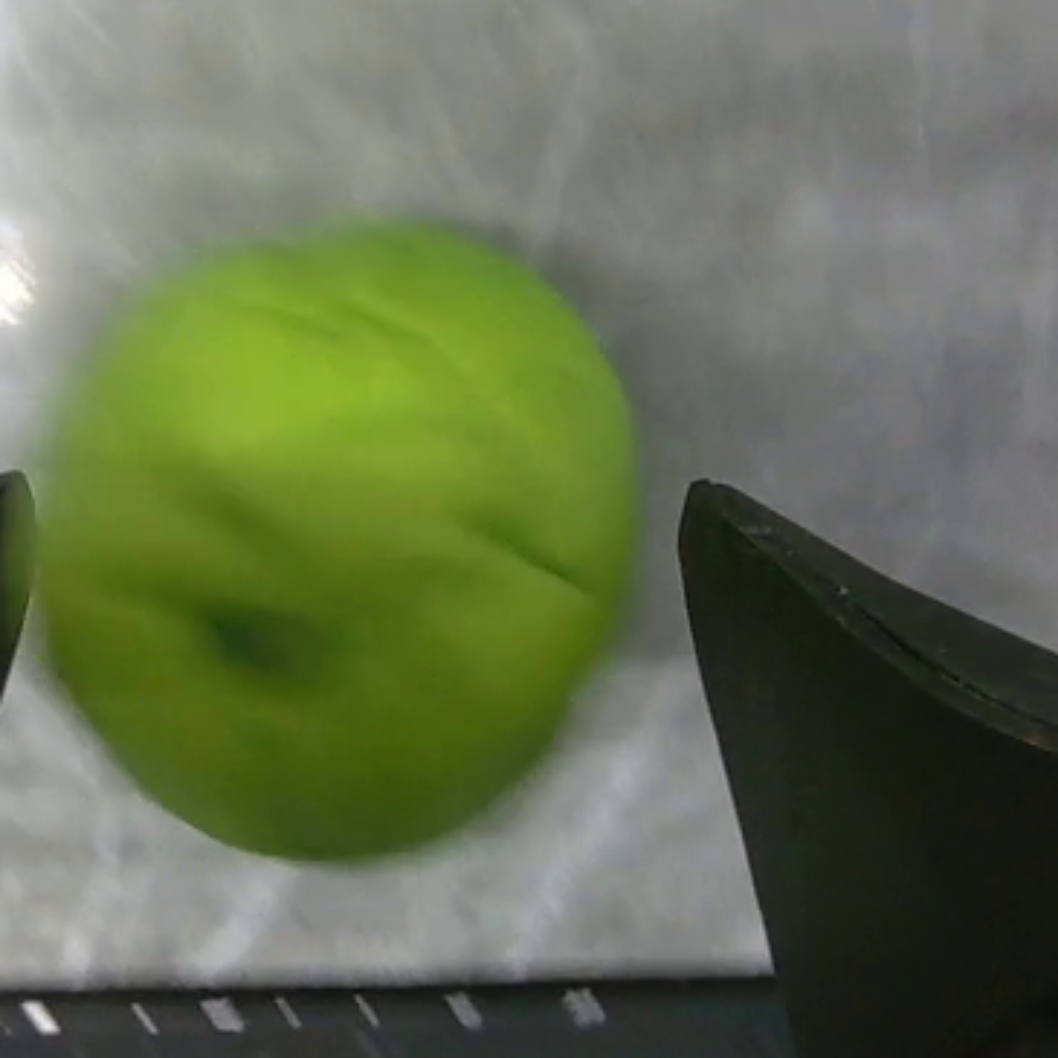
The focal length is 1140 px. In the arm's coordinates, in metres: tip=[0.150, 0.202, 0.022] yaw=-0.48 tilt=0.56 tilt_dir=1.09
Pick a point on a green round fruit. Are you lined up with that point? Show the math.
Green round fruit: pixel (334, 543)
Spot straight below the gripper: (353, 512)
Gap right in the picture ≈ -0.001 m
Gap up in the picture ≈ 0.003 m
Picture right, in the arm's axes = (cos(yaw), sin(yaw)) = (cos(-0.48), sin(-0.48)) = (0.887, -0.462)
Picture up, in the arm's axes = (-sin(yaw), cos(yaw)) = (0.462, 0.887)
Move = gap right * picture right + gap up * picture up = -0.001 * (0.887, -0.462) + 0.003 * (0.462, 0.887) = (0.000, 0.003) m
New position = tip + move = (0.150, 0.202) + (0.000, 0.003) = (0.150, 0.205) m
Distance to move = sqrt(0.000^2 + 0.003^2) = 0.003 m
Lined up (within 0.02 m)? 0.003 < 0.02, so yes
